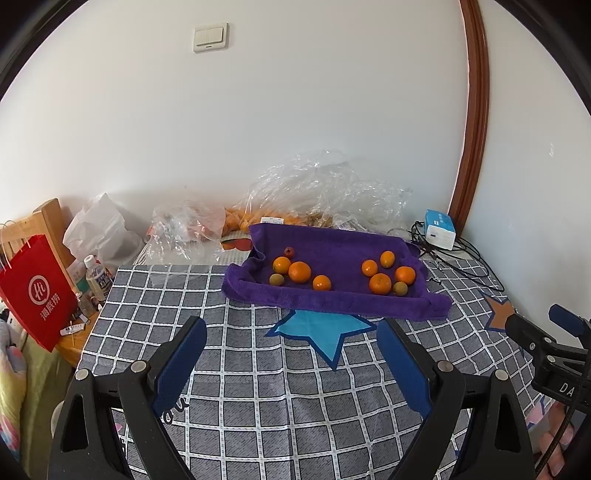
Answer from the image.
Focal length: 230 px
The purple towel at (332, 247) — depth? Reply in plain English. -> The image puts the purple towel at (332, 247) at a depth of 19.7 inches.
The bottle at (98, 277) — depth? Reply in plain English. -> The image puts the bottle at (98, 277) at a depth of 15.2 inches.
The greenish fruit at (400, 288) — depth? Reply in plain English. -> The image puts the greenish fruit at (400, 288) at a depth of 14.7 inches.
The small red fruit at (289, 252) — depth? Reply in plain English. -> The image puts the small red fruit at (289, 252) at a depth of 18.1 inches.
